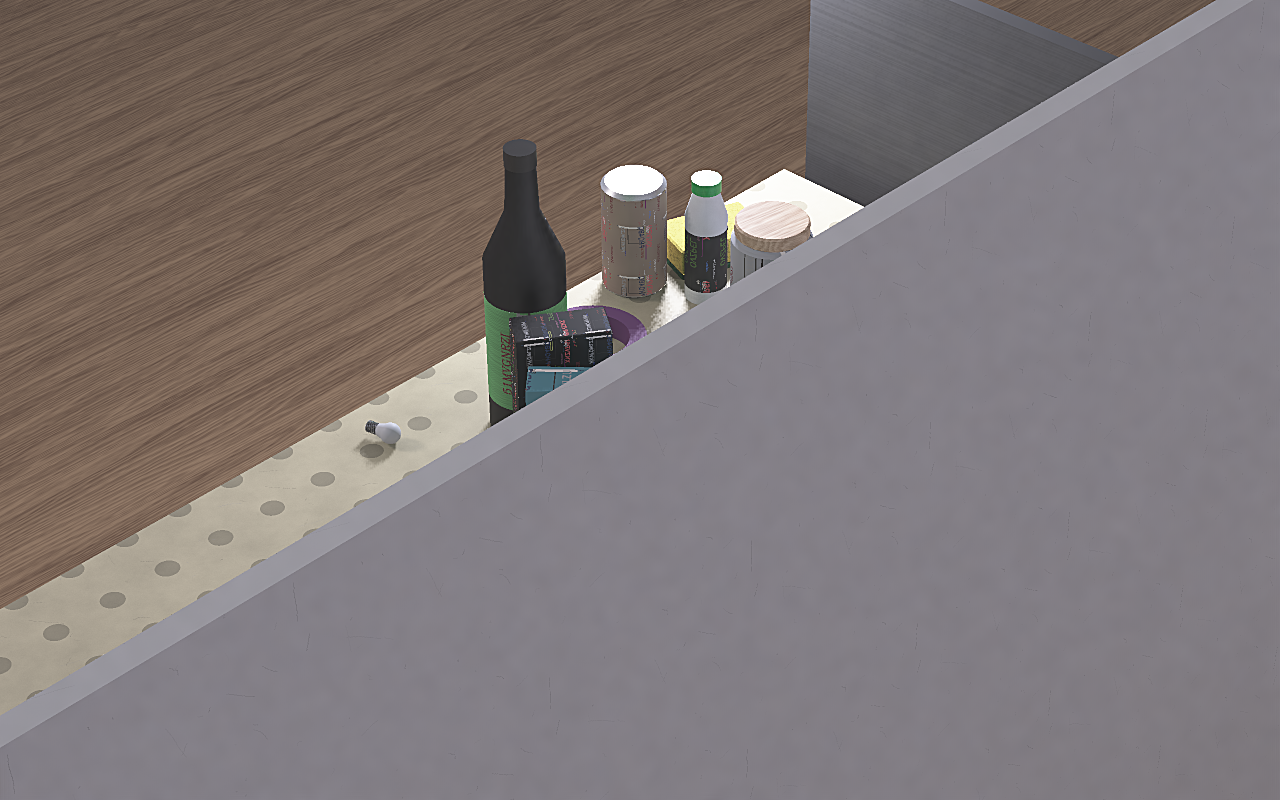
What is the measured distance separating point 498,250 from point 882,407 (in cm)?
65.6

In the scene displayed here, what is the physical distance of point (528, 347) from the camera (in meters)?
2.38

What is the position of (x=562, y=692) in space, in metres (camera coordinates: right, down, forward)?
(-0.049, 0.186, 1.741)

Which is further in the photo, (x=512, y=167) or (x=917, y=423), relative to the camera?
(x=512, y=167)

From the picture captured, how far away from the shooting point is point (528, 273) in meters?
2.45

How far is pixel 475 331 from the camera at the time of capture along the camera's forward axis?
390.8 centimetres

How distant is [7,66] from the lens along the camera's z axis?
14.951 feet

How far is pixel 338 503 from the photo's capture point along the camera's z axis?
8.177ft

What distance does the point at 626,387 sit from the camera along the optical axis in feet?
5.43

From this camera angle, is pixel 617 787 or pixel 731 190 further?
pixel 731 190

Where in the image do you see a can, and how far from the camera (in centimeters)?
(634, 231), 271.2 centimeters

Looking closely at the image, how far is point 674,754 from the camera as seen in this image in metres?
1.87

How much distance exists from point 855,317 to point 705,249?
0.91m

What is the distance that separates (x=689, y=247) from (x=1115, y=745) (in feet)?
2.17

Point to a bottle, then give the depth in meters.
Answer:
(705, 238), 2.705 meters

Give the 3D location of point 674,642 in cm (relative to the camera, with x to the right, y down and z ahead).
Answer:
(2.3, 16.1, 181.4)

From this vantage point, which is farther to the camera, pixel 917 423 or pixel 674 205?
pixel 674 205

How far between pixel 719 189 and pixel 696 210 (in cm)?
3.1

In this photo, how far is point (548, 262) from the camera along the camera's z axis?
245.8 centimetres
